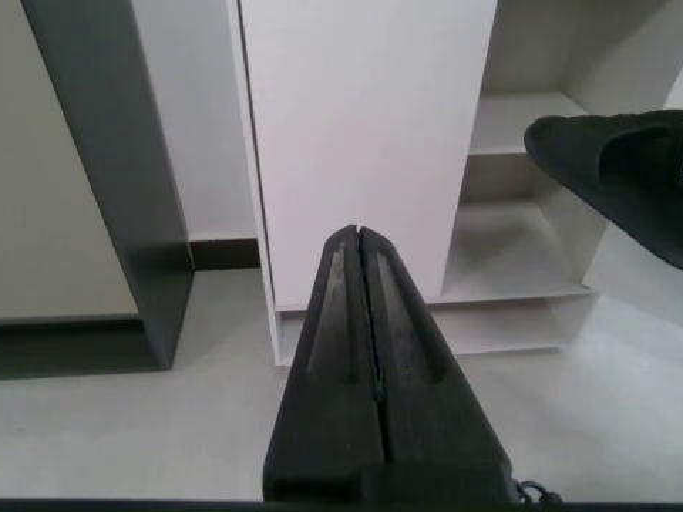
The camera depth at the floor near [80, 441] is 60 centimetres.
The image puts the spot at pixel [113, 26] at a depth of 55 centimetres.
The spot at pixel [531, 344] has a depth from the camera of 72 centimetres.
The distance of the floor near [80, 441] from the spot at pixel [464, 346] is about 56 centimetres.
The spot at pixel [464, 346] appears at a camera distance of 72 centimetres.
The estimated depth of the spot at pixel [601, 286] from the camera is 64 centimetres.
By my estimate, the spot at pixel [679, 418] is 65 centimetres from the camera.
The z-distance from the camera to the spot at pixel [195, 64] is 67 centimetres.
